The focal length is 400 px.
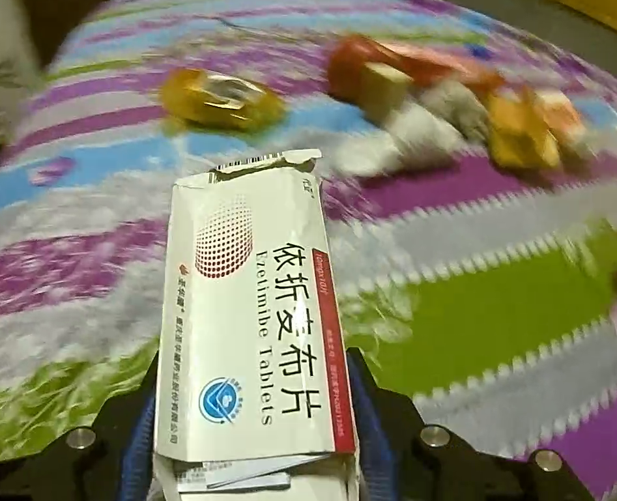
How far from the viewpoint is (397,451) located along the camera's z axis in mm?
74

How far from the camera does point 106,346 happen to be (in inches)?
6.20

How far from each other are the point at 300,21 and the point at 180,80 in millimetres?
416

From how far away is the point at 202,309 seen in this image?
107mm

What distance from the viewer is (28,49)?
4.525 ft

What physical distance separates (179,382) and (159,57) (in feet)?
1.718

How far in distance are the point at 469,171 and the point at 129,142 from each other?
27.6 centimetres

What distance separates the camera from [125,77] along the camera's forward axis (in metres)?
0.433

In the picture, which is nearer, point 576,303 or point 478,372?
point 478,372

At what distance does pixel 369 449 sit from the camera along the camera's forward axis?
8.1cm

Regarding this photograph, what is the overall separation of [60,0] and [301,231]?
2.648 meters

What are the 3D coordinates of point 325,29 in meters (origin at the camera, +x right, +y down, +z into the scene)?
(0.037, -0.364, 0.588)

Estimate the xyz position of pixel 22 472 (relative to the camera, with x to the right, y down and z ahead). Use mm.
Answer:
(-58, 46, 57)

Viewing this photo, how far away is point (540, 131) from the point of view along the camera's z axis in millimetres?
265

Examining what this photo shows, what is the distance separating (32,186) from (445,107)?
347mm

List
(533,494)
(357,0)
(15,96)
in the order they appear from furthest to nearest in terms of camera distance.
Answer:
(15,96) → (357,0) → (533,494)

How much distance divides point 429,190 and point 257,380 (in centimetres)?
20.3

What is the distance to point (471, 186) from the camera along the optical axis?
0.265 metres

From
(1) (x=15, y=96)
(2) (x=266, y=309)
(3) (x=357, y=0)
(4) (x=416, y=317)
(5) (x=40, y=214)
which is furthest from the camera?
(1) (x=15, y=96)

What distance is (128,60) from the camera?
1.589 feet

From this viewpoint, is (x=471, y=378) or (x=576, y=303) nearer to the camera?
(x=471, y=378)

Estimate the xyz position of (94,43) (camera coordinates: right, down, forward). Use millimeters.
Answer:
(-381, -391, 586)
